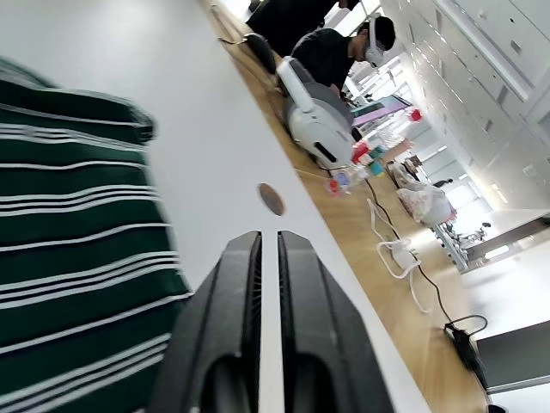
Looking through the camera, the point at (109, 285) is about 142 millimeters away.
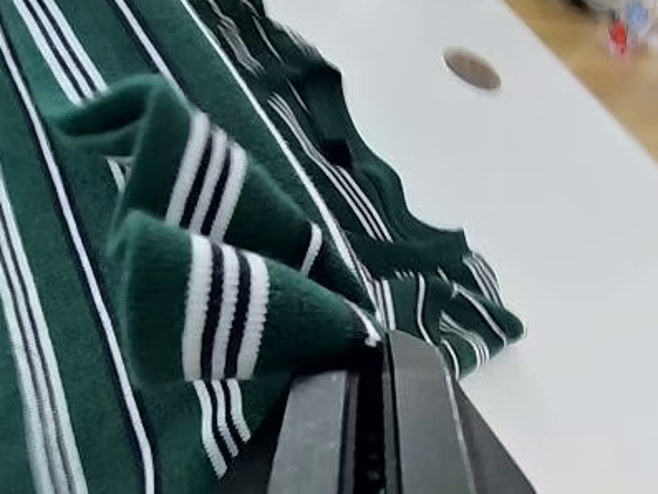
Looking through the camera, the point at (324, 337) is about 77 millimeters away.
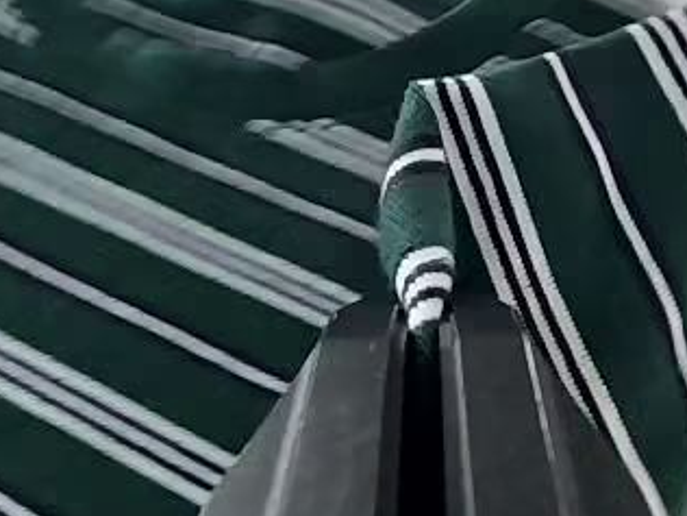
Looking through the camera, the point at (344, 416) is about 67 millimeters away.
